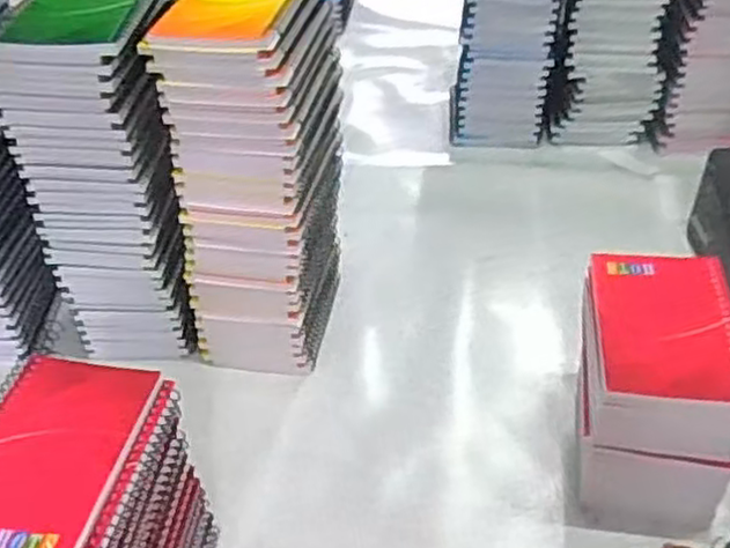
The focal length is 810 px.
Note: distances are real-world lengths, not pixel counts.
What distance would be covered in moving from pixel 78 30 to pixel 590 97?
0.550 meters

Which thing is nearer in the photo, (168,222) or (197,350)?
(168,222)

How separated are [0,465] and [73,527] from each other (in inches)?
2.25

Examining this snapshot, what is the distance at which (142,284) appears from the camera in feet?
1.993

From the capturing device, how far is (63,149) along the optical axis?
534 millimetres

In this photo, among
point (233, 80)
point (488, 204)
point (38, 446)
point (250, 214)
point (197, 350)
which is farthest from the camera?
point (488, 204)

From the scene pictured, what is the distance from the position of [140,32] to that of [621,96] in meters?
0.534

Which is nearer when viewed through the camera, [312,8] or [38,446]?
[38,446]

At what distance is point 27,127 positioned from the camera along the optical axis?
52.1 cm

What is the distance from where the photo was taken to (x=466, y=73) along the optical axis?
849mm

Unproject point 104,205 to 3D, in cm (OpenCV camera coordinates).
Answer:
(-18.5, -4.9, 56.3)

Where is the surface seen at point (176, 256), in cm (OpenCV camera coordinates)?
(-14.3, -1.3, 60.5)

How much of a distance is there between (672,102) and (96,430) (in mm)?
684

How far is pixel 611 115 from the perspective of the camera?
0.866m

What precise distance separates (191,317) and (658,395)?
34.3cm

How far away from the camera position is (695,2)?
2.610 ft

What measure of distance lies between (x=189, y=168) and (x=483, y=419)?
285mm

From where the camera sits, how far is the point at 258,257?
583 mm

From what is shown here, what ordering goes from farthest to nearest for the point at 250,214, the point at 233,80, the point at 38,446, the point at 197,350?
the point at 197,350, the point at 250,214, the point at 233,80, the point at 38,446

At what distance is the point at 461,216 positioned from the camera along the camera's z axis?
80.1cm

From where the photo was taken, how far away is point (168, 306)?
62.2 centimetres

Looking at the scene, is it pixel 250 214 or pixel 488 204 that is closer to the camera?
pixel 250 214

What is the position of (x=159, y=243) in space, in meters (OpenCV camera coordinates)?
(-0.154, -0.023, 0.593)
